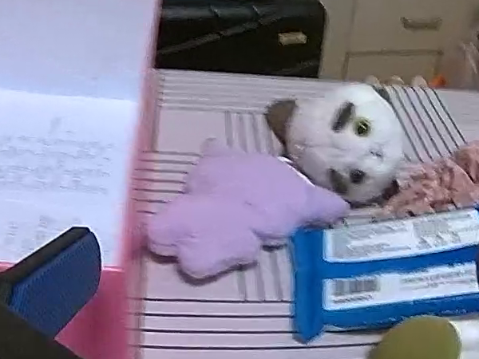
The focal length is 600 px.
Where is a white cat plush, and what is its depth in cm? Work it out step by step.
Pixel: (346, 141)
Edges: (325, 91), (359, 206)
Apparent size = sqrt((359 - 325)**2 + (206 - 91)**2) = 120 px
Physical size ~ 7.7 cm
Distance from the camera = focal length * physical size / apparent size = 600 * 7.7 / 120 = 38.5 cm
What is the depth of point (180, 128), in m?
0.445
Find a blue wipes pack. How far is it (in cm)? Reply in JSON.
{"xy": [389, 269], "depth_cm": 30.4}
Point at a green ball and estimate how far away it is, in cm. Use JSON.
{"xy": [417, 357], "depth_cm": 25.6}
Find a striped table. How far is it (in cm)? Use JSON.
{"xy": [198, 345], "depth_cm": 27.8}
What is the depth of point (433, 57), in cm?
143.0
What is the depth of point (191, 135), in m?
0.438
